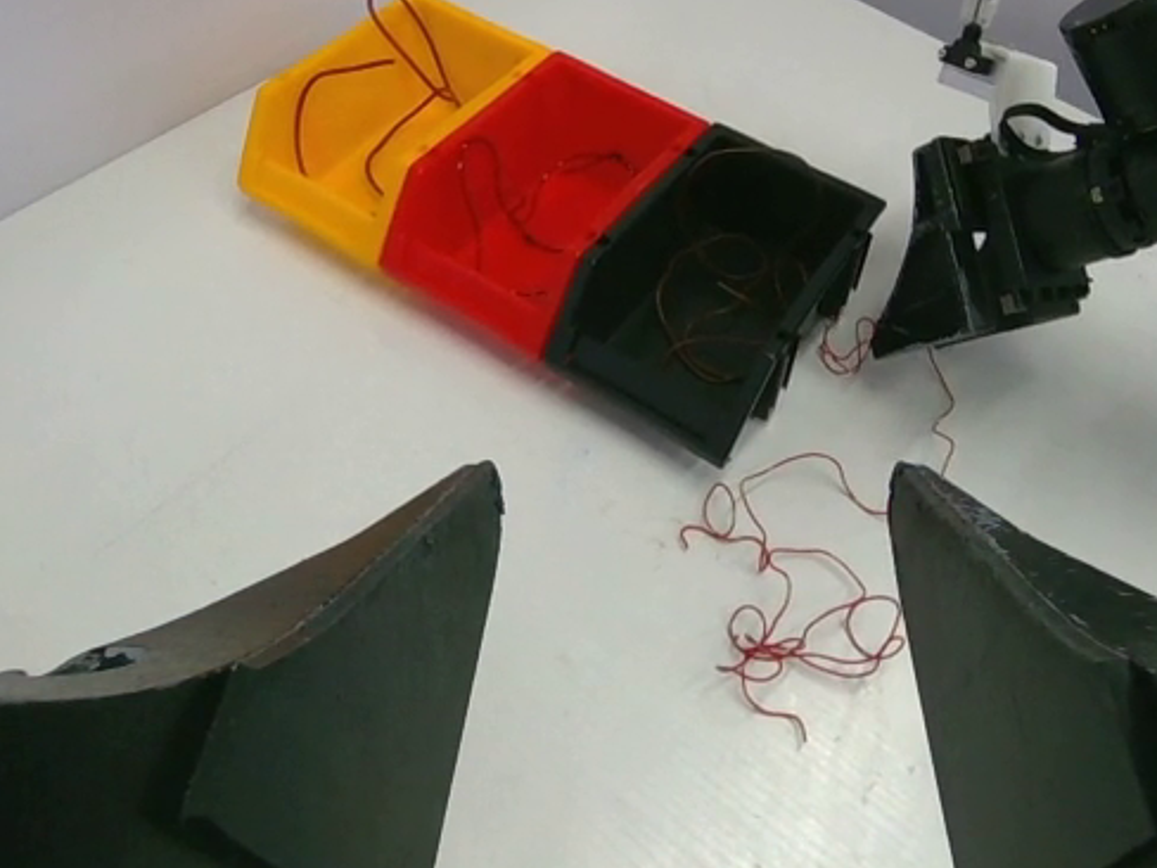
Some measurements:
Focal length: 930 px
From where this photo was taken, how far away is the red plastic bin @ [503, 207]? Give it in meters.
0.602 m
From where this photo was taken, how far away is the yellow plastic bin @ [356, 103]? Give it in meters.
0.619 m
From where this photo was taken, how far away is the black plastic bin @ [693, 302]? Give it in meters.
0.580 m
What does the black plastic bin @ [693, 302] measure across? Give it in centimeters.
12.3 cm
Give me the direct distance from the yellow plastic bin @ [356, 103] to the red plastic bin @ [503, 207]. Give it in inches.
5.0 in
